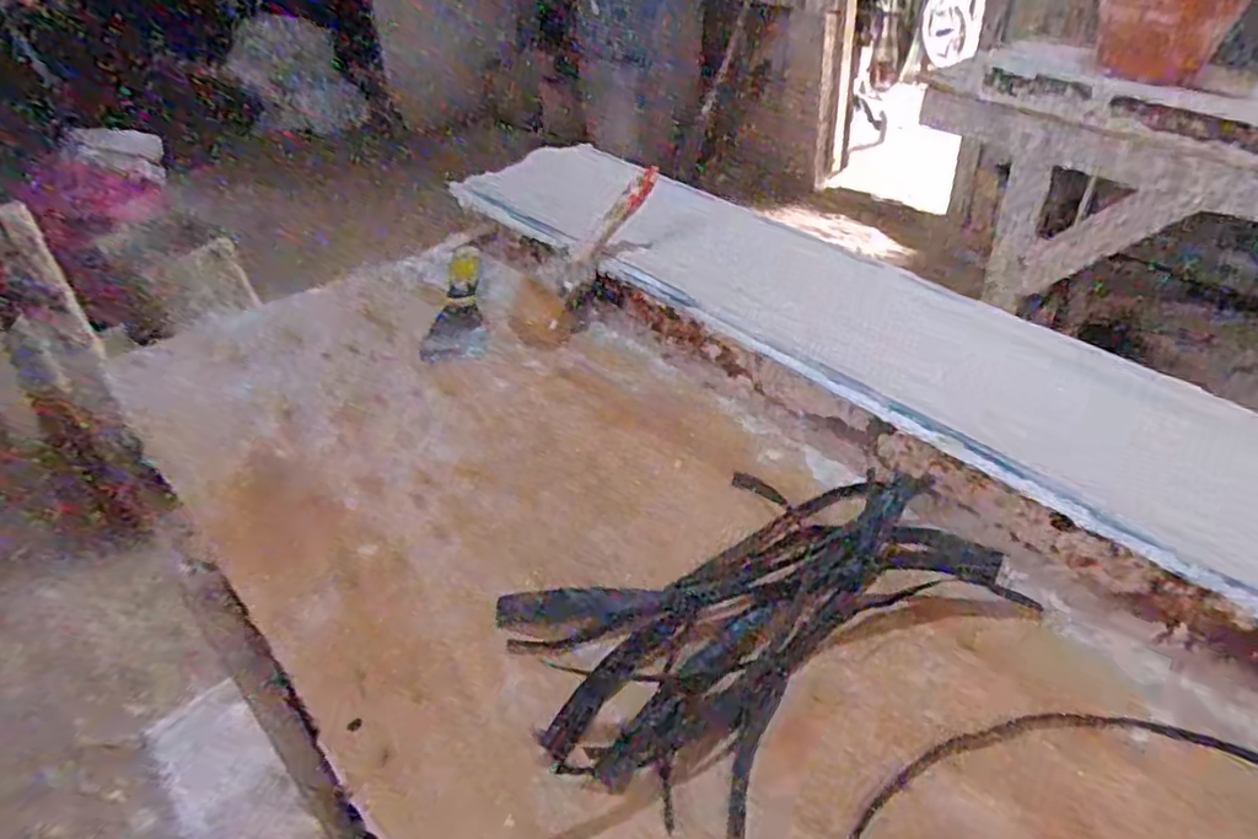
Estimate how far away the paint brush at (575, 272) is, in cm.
72.6
